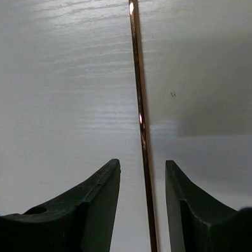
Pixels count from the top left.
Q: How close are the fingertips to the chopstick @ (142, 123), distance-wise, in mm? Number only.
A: 29
